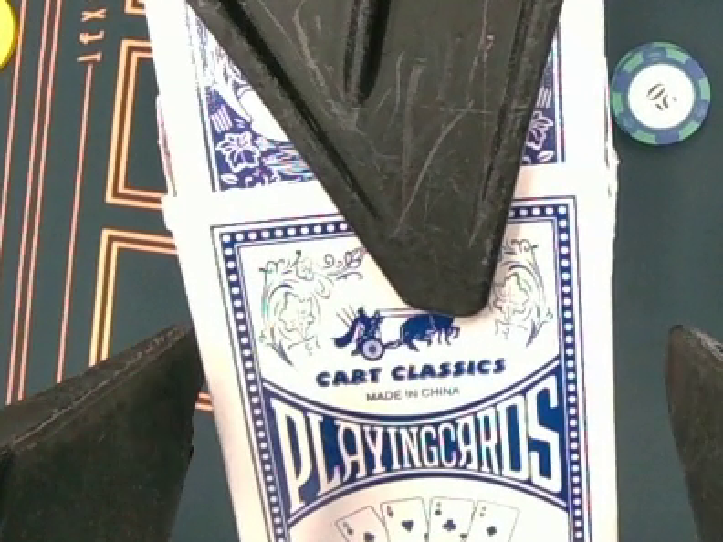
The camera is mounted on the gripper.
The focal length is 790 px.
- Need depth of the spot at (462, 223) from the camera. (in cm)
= 10.7
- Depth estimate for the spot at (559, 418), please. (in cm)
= 12.1
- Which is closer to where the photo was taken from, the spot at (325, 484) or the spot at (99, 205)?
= spot at (325, 484)
